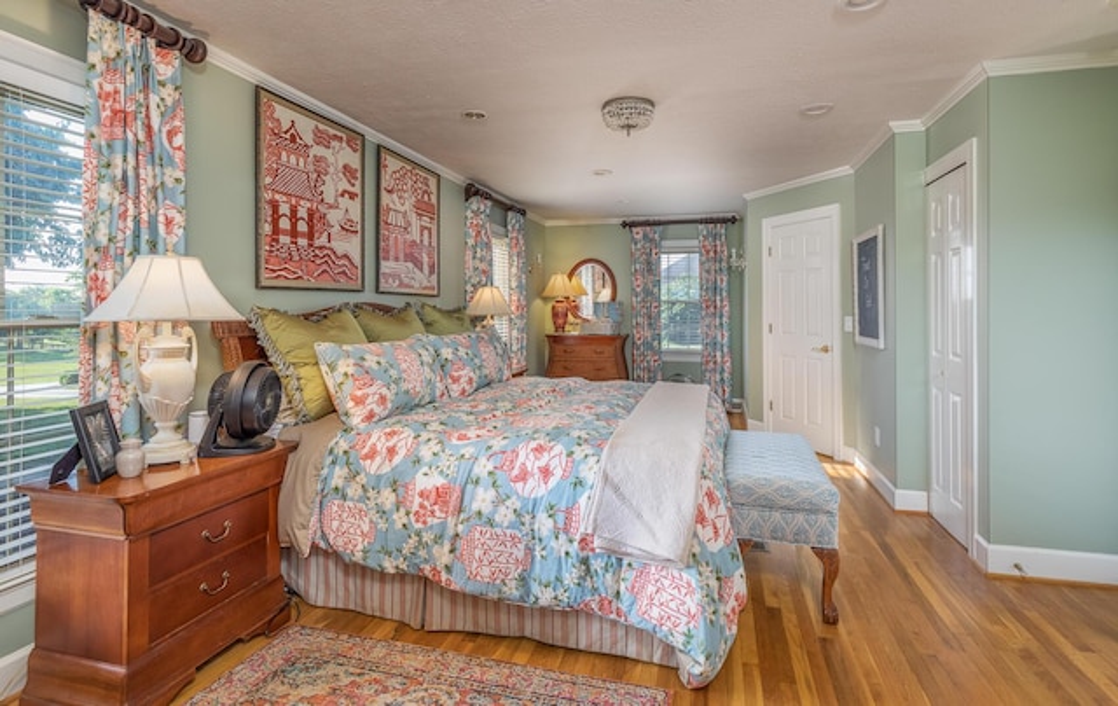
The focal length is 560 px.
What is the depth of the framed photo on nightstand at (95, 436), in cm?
171.6
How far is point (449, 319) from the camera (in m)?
3.95
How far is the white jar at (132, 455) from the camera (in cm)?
174.5
